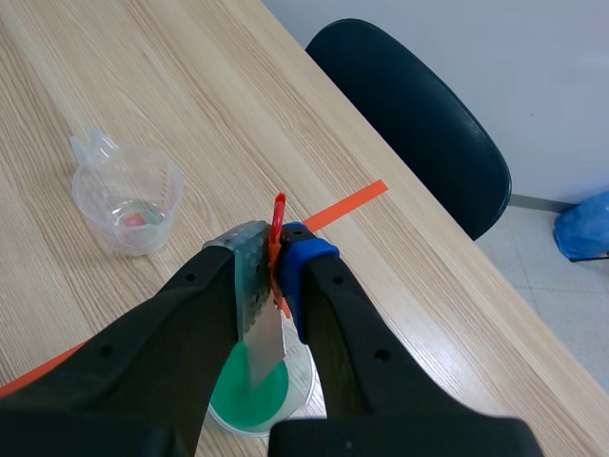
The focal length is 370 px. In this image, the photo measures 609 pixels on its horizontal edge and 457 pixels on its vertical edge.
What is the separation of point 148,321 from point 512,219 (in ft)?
6.088

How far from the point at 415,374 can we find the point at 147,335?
47mm

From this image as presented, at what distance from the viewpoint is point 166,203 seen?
40.3 centimetres

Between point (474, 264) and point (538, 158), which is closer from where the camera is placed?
point (474, 264)

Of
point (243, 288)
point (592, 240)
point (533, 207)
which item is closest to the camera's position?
point (243, 288)

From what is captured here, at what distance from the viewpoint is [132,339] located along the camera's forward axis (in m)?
0.065

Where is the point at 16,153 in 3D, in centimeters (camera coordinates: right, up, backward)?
(-32.6, 8.1, -40.8)

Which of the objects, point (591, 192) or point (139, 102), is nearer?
point (139, 102)

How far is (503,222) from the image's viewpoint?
1640mm

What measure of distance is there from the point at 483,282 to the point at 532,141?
103.1cm

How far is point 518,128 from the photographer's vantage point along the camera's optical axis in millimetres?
1250

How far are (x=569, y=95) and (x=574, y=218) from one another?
73.3 cm

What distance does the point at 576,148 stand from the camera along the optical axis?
1359 mm

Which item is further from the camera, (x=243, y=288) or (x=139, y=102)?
(x=139, y=102)

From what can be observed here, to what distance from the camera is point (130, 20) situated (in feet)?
1.819

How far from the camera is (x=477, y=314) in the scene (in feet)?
1.634

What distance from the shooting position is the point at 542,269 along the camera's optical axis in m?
1.583

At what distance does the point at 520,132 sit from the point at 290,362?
4.114 feet

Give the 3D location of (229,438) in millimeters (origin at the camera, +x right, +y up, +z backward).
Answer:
(-75, -198, -345)

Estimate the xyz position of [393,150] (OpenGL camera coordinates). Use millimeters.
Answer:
(139, 126, -623)

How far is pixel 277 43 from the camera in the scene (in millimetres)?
633

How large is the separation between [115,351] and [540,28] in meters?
1.189

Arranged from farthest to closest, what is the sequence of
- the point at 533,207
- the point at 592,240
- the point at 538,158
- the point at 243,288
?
the point at 533,207, the point at 592,240, the point at 538,158, the point at 243,288
